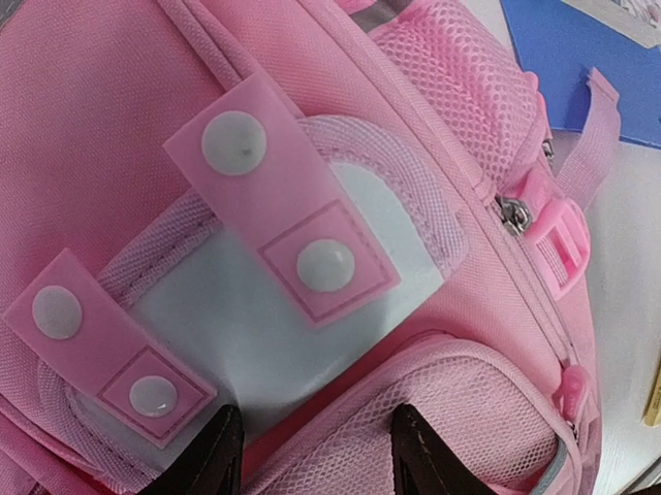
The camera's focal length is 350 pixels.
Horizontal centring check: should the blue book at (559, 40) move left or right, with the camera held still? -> left
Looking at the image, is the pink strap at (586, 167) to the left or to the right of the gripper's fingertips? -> right
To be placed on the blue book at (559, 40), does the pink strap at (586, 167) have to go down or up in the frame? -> up
